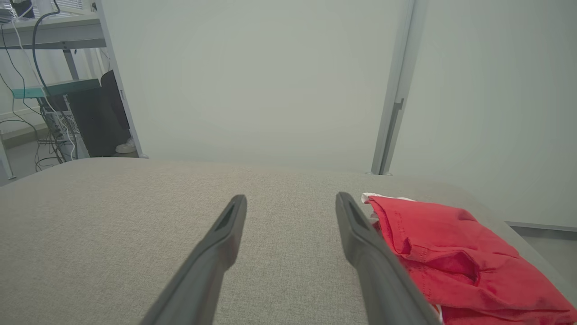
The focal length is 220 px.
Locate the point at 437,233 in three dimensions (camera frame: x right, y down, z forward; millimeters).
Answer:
(164, 57, 240)

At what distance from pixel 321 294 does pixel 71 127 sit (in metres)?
1.808

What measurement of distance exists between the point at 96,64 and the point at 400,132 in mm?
3000

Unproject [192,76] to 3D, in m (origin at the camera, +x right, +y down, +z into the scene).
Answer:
(-0.345, -0.377, 0.795)

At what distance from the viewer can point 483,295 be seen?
197 mm

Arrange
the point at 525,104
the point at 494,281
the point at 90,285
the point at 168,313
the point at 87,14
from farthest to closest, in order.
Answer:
the point at 87,14 > the point at 525,104 > the point at 90,285 > the point at 494,281 > the point at 168,313

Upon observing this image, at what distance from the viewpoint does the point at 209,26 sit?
2.333 feet

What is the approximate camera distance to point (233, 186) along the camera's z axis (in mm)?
443

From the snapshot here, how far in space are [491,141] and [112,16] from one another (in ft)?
4.515

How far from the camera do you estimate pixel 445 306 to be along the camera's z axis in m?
0.194

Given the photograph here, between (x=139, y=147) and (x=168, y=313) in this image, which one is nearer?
(x=168, y=313)

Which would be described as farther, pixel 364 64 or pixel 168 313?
pixel 364 64

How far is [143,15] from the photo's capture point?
2.375 feet

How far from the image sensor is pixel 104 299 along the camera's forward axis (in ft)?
0.793

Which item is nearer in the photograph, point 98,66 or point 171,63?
point 171,63

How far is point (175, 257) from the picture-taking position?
287mm

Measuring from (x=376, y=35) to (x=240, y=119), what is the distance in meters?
0.523

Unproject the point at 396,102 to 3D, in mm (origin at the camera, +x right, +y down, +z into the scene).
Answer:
(357, -261, 727)

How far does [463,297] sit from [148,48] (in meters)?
1.049

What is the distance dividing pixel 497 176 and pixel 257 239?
0.946 m

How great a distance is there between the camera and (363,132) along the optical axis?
788mm

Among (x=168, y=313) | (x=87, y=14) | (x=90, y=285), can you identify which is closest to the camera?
(x=168, y=313)

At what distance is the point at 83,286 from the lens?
253 mm
